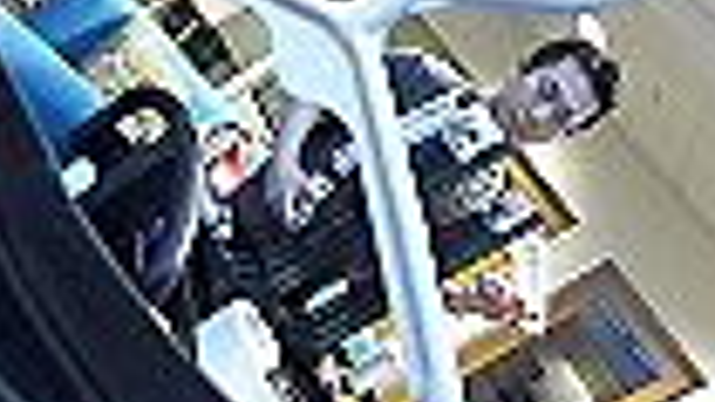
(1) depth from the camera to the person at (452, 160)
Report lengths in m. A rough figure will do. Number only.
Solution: 1.1
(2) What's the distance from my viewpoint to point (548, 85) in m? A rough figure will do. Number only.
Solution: 1.2
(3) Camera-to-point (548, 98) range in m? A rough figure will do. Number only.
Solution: 1.2
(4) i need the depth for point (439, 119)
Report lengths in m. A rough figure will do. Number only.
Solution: 1.1
